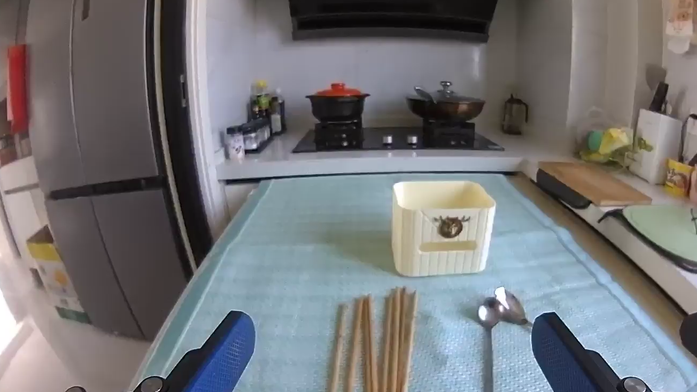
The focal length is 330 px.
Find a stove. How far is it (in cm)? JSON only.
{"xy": [327, 135], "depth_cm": 119.3}
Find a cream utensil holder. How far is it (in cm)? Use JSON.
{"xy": [440, 222], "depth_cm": 50.3}
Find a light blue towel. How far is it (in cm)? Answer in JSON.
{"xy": [307, 246], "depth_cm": 63.9}
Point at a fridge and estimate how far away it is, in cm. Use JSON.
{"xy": [114, 217], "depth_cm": 92.2}
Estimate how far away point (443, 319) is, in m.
0.453
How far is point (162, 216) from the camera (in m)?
0.941
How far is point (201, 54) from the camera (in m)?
0.774
